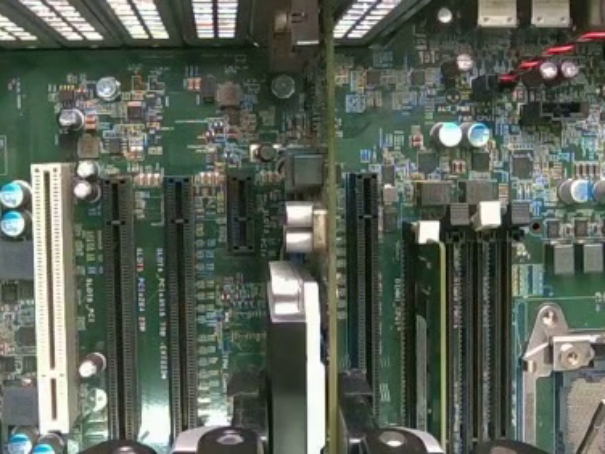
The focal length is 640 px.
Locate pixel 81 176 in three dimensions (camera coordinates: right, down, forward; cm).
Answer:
(-7.2, -1.6, 20.1)

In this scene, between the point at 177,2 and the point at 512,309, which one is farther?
the point at 512,309

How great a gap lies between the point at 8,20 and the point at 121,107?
0.170ft

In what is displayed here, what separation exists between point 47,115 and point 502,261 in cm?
16.3

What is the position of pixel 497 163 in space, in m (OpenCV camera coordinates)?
(0.068, -0.023, 0.225)

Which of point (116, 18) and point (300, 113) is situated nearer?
point (116, 18)

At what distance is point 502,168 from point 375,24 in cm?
7.4

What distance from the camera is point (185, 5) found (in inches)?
6.08

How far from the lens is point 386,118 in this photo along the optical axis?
0.717 feet

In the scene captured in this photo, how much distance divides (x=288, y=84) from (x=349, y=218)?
5.0cm

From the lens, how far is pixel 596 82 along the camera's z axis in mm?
226

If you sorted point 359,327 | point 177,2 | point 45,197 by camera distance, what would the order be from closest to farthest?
1. point 177,2
2. point 45,197
3. point 359,327

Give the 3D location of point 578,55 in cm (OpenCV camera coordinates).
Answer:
(9.6, -6.0, 22.1)

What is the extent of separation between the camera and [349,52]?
21.5 cm

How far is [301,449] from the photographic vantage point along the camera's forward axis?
0.463 feet

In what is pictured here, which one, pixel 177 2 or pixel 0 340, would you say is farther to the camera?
pixel 0 340

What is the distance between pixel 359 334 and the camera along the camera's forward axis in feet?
0.72

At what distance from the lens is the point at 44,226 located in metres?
0.20

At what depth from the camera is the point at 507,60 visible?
0.722 ft

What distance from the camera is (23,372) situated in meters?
0.21

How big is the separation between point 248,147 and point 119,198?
0.05 metres

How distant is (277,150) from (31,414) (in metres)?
0.12

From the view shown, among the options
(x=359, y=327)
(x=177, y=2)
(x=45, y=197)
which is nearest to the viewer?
(x=177, y=2)
